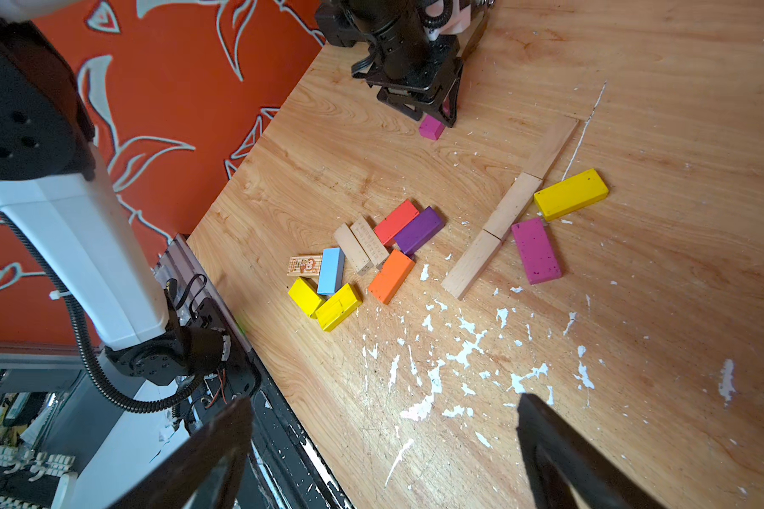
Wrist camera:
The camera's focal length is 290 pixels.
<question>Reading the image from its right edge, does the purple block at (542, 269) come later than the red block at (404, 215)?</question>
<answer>No</answer>
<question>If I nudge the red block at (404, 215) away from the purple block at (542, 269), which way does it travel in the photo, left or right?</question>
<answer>Left</answer>
